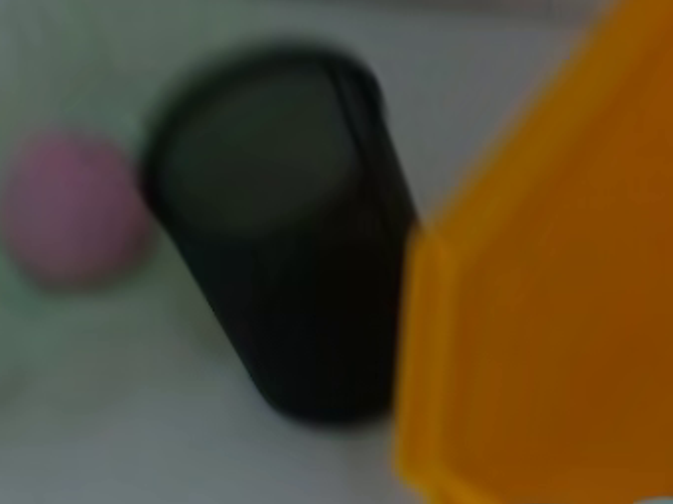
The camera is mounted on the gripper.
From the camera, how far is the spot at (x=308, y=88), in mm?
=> Around 392 mm.
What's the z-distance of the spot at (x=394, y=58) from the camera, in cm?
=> Around 55.5 cm.
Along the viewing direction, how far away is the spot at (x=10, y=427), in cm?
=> Around 48.5 cm.
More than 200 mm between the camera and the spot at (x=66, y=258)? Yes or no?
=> Yes.
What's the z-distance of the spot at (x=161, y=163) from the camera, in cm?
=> Around 39.9 cm.
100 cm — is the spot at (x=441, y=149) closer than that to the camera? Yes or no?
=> Yes.
